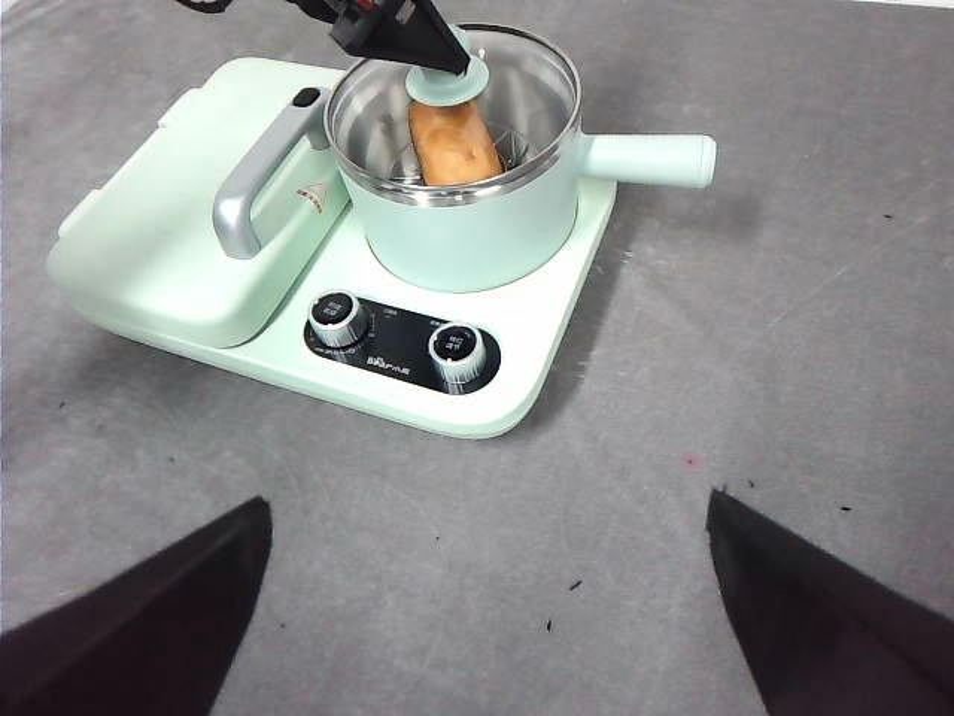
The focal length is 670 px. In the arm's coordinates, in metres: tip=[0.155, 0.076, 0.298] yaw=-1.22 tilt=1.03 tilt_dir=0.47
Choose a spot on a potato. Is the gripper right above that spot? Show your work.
Potato: at (455, 142)
Spot straight below the gripper: below the picture
Offset right in the picture ≈ -0.046 m
Offset up in the picture ≈ 0.296 m
Picture right, in the arm's axes = (cos(yaw), sin(yaw)) = (cos(-1.22), sin(-1.22)) = (0.344, -0.939)
Picture up, in the arm's axes = (-sin(yaw), cos(yaw)) = (0.939, 0.344)
Move = offset right × picture right + offset up × picture up = -0.046 × (0.344, -0.939) + 0.296 × (0.939, 0.344) = (0.262, 0.145) m
Goal = tip + move = (0.155, 0.076) + (0.262, 0.145) = (0.417, 0.221) m
Distance to move = √(0.262² + 0.145²) = 0.299 m
Lined up (within 0.02 m)? 0.299 ≥ 0.02, so no
